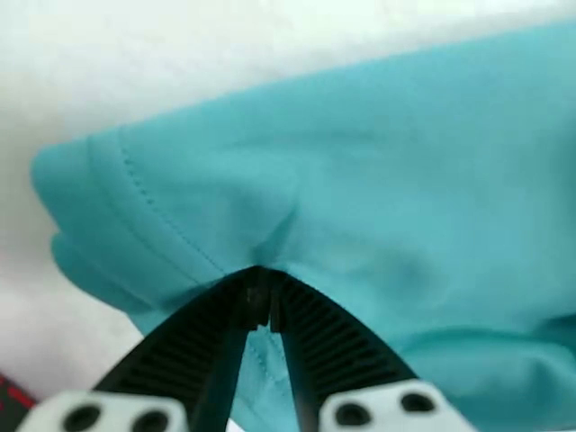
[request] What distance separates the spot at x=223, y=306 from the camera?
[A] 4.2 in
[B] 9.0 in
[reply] A
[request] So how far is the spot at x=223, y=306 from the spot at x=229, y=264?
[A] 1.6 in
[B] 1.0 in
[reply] B
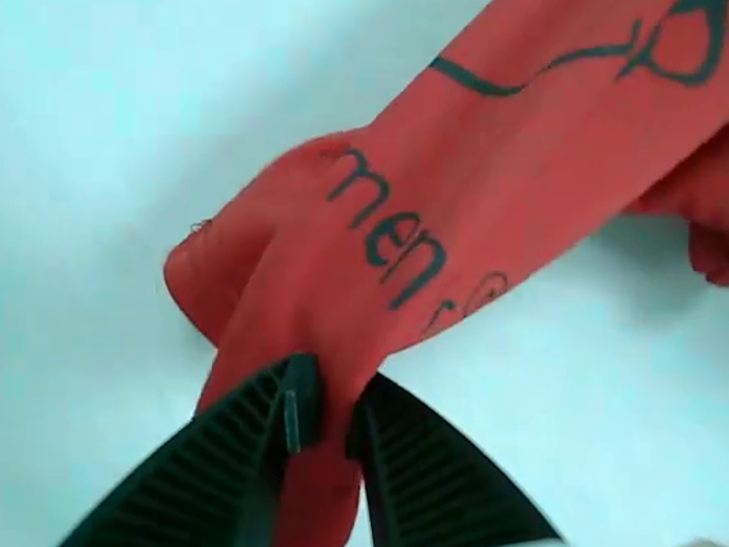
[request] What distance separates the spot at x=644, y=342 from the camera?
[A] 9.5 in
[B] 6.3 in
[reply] A
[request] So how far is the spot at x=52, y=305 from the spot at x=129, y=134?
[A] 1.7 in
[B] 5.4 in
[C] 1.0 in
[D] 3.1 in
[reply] D
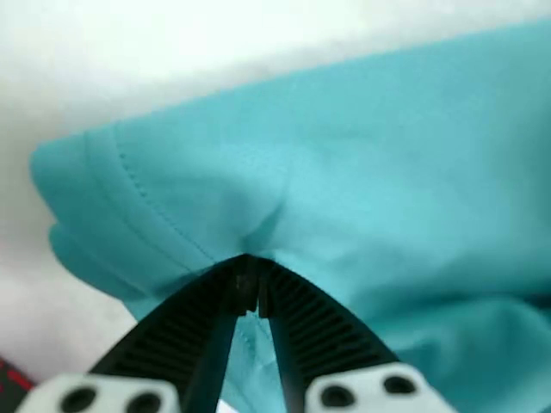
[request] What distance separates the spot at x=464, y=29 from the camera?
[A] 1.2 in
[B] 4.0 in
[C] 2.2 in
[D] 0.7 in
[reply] B
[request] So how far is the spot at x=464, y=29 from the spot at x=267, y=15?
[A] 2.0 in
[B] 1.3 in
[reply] A
